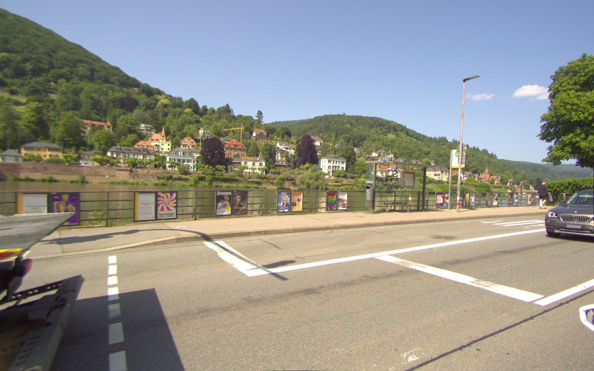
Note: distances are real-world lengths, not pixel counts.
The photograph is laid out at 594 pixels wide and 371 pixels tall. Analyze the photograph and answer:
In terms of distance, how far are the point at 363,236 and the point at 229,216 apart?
5.10 metres

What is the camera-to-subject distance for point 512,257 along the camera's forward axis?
6.32 meters

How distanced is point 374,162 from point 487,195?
11811 millimetres

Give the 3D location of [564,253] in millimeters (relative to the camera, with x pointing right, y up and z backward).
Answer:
(5836, -1395, -6710)

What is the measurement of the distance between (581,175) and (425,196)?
1970 centimetres

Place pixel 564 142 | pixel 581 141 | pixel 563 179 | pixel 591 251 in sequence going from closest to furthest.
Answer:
1. pixel 591 251
2. pixel 563 179
3. pixel 581 141
4. pixel 564 142

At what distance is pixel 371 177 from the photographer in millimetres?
14669

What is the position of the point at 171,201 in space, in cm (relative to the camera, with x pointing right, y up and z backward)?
(-434, -44, -1036)

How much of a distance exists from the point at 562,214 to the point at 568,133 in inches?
1396

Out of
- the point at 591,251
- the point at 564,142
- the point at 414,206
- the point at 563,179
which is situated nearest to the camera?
the point at 591,251

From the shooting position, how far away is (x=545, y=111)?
123 ft

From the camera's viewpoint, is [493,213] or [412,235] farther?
[493,213]

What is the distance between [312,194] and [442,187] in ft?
31.6

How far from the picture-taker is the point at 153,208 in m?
9.98

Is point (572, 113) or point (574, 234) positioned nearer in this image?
point (574, 234)

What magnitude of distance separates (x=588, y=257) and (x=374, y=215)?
6.84 metres

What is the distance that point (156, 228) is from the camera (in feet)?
27.2

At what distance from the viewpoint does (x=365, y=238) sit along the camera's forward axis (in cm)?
851

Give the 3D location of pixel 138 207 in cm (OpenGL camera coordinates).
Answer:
(-513, -60, -973)

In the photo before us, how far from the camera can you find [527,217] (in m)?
14.1

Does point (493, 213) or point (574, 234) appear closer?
point (574, 234)

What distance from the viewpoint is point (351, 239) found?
8194 mm

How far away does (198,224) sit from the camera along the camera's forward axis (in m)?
8.95
